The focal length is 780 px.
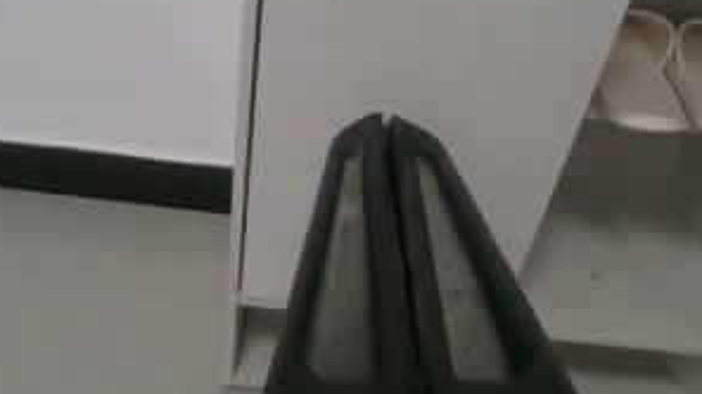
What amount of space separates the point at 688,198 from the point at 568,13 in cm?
43.5

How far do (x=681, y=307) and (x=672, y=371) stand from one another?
115 millimetres

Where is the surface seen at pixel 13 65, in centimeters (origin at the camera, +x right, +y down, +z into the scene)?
(-36.0, -14.0, 80.1)

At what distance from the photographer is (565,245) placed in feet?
2.58

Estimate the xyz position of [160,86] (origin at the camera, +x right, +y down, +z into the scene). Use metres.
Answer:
(-0.207, -0.119, 0.820)

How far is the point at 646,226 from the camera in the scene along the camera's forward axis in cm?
82.2

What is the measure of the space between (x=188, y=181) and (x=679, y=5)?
0.55 meters

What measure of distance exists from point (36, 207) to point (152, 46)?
9.89 inches

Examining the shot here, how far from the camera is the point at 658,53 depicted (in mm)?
656

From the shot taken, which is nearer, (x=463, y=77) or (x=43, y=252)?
(x=463, y=77)

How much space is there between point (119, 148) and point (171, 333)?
0.738 ft

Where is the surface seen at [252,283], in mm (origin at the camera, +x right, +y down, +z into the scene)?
(-83, 70, 635)

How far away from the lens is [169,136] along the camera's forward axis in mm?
861

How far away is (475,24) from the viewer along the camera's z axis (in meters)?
0.48

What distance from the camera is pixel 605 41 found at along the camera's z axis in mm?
498

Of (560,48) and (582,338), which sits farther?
(582,338)

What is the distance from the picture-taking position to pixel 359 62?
49.9cm

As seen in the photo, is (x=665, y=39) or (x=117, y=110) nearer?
(x=665, y=39)

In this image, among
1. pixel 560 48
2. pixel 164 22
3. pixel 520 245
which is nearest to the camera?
pixel 560 48

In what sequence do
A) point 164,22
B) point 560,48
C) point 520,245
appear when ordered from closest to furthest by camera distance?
point 560,48 < point 520,245 < point 164,22

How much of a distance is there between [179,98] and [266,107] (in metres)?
0.34

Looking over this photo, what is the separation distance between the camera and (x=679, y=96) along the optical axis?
646 mm

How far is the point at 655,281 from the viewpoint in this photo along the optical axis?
0.77 m
